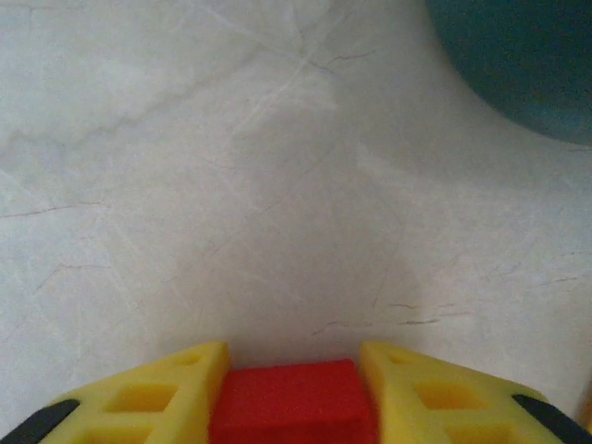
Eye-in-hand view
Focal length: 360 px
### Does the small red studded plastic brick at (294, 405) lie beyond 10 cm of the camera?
no

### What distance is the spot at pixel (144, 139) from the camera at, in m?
Somewhere near 0.084 m.

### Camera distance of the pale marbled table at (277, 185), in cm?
That's 8.6 cm.

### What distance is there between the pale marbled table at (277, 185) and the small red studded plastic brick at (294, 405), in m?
My estimate is 0.048 m.

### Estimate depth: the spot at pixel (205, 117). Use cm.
Roughly 8.3 cm from the viewpoint.

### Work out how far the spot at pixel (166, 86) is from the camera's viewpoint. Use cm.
8.2 cm.

